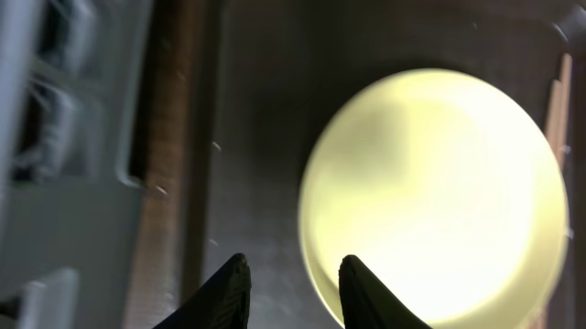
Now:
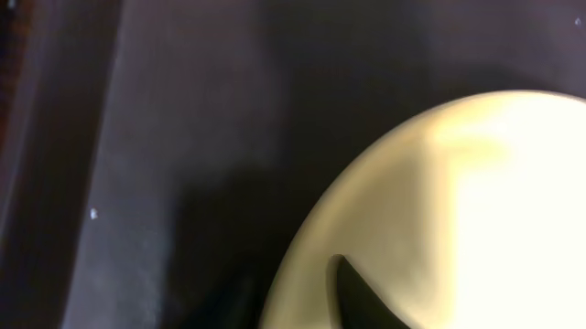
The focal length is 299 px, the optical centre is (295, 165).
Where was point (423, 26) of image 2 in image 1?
[377, 38]
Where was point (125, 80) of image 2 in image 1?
[223, 81]
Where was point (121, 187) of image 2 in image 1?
[226, 134]
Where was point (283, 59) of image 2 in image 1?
[300, 64]
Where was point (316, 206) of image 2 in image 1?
[322, 140]
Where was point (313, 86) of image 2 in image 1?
[317, 77]
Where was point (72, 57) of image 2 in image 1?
[198, 71]
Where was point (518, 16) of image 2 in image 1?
[435, 27]
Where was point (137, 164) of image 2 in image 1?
[233, 123]
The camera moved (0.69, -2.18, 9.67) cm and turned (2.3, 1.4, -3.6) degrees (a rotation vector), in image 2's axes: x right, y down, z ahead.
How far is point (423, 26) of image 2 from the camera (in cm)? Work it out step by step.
Match in image 1: (377, 38)
Lens distortion: small
With the camera's turn undone = (377, 38) rotated by (-2.3, -1.4, 3.6) degrees = (375, 58)
Shift in x = 375 − 423 = -48 px
Pixels from centre = 375 − 295 = 80 px
Depth = (focal length × move right − pixels from centre × move ahead) / shift = (299 × 0.69 − 80 × 9.67) / (-48) = (206.31 − 773.6) / (-48) = -567.29 / (-48) = 11.8 cm
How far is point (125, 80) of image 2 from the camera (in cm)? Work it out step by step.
Match in image 1: (223, 81)
Lens distortion: small
With the camera's turn undone = (223, 81) rotated by (-2.3, -1.4, 3.6) degrees = (221, 89)
Shift in x = 221 − 125 = 96 px
Pixels from centre = 221 − 295 = -74 px
Depth = (focal length × move right − pixels from centre × move ahead) / shift = (299 × 0.69 − (-74) × 9.67) / 96 = (206.31 − (-715.58)) / 96 = 921.89 / 96 = 9.6 cm
